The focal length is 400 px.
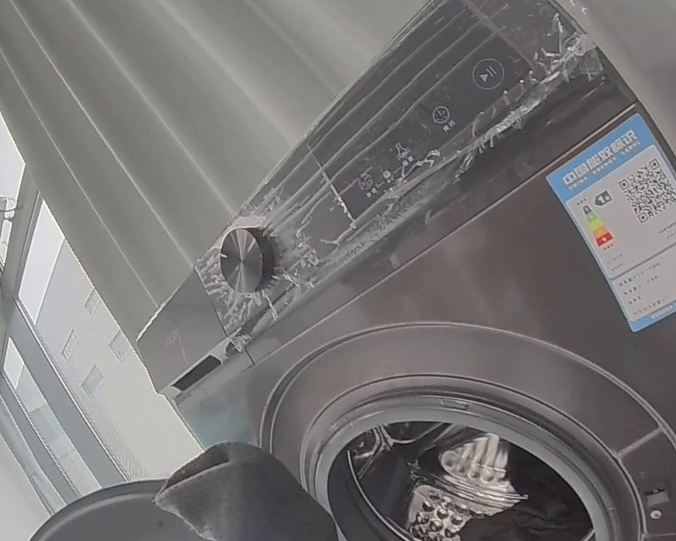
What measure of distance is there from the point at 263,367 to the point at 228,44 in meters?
0.719

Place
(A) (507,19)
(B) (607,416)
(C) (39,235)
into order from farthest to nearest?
(C) (39,235) > (B) (607,416) > (A) (507,19)

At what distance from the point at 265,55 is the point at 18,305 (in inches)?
99.74

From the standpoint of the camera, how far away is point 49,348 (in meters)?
2.160

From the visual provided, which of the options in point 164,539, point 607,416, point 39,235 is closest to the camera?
point 607,416

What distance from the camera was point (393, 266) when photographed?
29.4cm

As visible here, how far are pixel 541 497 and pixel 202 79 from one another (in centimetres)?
99.4

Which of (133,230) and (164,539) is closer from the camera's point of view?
(164,539)

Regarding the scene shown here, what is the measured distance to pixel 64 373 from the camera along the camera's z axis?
2138 mm

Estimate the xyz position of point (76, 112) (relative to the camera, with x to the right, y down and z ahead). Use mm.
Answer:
(-746, -498, 1007)

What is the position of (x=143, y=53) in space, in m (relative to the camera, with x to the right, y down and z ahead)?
(-0.446, -0.547, 0.860)

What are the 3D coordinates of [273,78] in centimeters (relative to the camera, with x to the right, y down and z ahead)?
(-11.8, -39.5, 78.6)

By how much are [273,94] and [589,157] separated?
0.690m

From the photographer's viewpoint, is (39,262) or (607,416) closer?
(607,416)

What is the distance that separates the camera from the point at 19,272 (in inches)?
78.59

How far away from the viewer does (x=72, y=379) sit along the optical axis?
6.909 ft

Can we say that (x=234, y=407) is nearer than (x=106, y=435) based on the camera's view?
Yes

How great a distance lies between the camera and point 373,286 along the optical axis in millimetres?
306

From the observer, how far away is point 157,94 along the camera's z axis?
0.868m

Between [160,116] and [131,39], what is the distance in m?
0.232

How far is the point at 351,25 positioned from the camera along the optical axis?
67.5 cm

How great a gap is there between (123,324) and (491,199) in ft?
3.902

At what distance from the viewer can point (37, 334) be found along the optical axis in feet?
7.145
